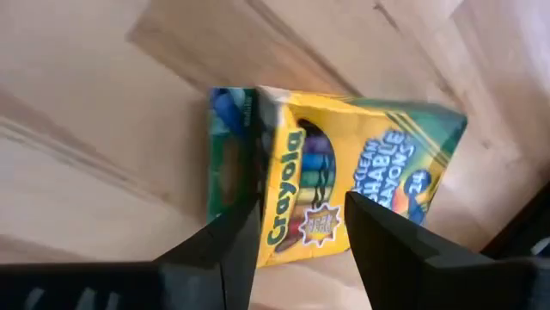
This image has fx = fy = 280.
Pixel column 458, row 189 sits 7.6 inches from the camera.
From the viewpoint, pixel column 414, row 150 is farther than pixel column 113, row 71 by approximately 1.4 inches.
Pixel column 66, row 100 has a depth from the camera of 3.6 inches.
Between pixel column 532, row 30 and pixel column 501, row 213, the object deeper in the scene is pixel column 501, row 213.
